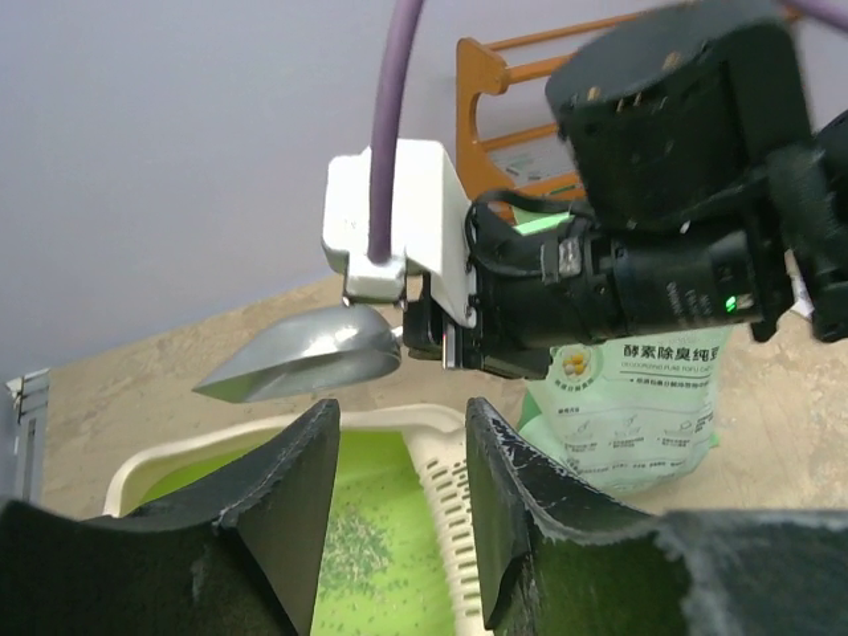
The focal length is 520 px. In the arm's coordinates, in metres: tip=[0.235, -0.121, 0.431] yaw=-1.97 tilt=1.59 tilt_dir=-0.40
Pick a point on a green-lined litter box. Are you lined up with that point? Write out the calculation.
Green-lined litter box: pixel (399, 566)
Where the gripper would land if lowered vertically: below the image
Error right in the image ≈ -0.048 m
Error up in the image ≈ 0.090 m
Image right, in the arm's axes = (cos(yaw), sin(yaw)) = (cos(-1.97), sin(-1.97)) = (-0.389, -0.921)
Image up, in the arm's axes = (-sin(yaw), cos(yaw)) = (0.921, -0.389)
Move = error right × image right + error up × image up = -0.048 × (-0.389, -0.921) + 0.090 × (0.921, -0.389) = (0.102, 0.009) m
Goal = tip + move = (0.235, -0.121) + (0.102, 0.009) = (0.337, -0.112) m
Length of the move = √(0.102² + 0.009²) = 0.102 m
Lined up (within 0.02 m)? 0.102 ≥ 0.02, so no
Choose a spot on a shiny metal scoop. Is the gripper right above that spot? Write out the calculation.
Shiny metal scoop: pixel (331, 347)
Where the gripper would land if lowered vertically: below the image
Error right in the image ≈ -0.057 m
Error up in the image ≈ 0.119 m
Image right, in the arm's axes = (cos(yaw), sin(yaw)) = (cos(-1.97), sin(-1.97)) = (-0.389, -0.921)
Image up, in the arm's axes = (-sin(yaw), cos(yaw)) = (0.921, -0.389)
Move = error right × image right + error up × image up = -0.057 × (-0.389, -0.921) + 0.119 × (0.921, -0.389) = (0.132, 0.006) m
Goal = tip + move = (0.235, -0.121) + (0.132, 0.006) = (0.367, -0.115) m
Length of the move = √(0.132² + 0.006²) = 0.132 m
Lined up (within 0.02 m)? 0.132 ≥ 0.02, so no
